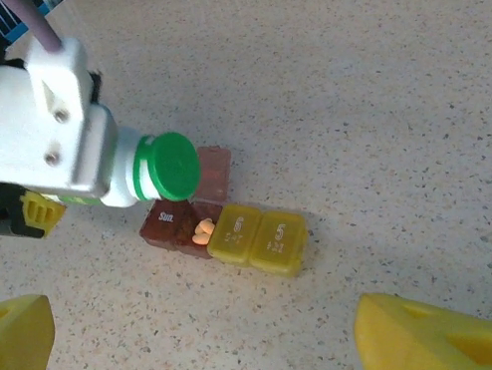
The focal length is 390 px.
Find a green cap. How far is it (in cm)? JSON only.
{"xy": [171, 158], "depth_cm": 21.4}
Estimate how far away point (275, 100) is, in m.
0.368
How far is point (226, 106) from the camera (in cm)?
38.6
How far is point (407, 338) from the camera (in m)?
0.071
